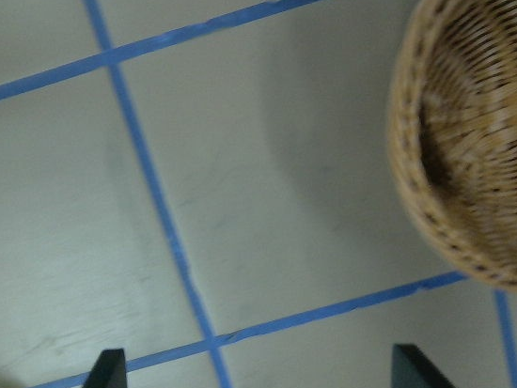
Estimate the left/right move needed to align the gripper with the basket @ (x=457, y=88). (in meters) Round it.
About 0.15 m right.
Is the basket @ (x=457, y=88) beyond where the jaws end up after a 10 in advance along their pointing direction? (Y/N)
N
